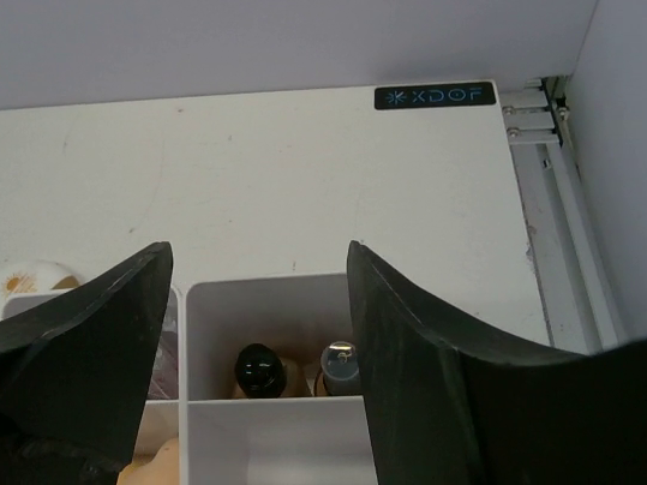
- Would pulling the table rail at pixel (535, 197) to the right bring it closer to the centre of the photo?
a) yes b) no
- b) no
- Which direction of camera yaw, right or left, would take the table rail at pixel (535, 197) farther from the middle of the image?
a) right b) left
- b) left
